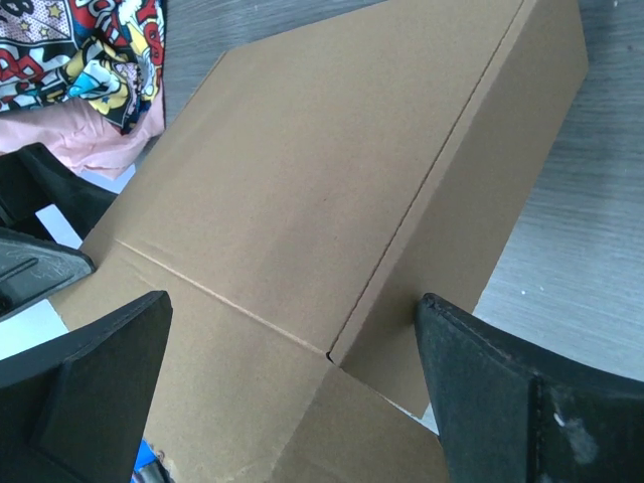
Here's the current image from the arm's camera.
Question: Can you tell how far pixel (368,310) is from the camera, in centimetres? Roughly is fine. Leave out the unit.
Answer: 13

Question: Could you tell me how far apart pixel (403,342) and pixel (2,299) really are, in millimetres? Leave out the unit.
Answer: 270

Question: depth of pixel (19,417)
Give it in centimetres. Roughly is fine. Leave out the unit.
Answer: 7

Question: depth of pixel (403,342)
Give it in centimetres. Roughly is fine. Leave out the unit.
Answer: 14

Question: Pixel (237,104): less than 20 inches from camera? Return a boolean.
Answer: True

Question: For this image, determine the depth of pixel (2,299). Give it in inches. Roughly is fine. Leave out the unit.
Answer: 11

